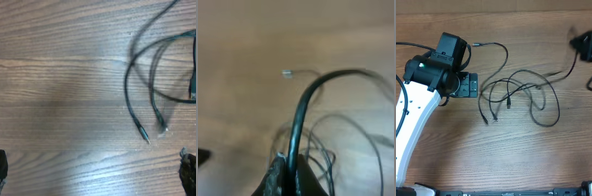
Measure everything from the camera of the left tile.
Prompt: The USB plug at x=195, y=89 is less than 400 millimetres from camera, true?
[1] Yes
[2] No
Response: 1

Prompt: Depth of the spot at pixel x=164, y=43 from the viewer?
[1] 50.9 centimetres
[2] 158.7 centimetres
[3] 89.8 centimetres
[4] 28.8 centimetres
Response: 4

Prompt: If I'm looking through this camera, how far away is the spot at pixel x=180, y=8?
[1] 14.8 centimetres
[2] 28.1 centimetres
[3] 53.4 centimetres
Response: 2

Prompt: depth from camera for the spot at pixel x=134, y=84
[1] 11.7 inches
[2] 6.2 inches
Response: 1

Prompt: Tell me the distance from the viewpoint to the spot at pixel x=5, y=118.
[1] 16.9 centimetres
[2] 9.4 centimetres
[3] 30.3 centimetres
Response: 3

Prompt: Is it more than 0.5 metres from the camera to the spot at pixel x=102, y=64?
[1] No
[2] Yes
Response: 1

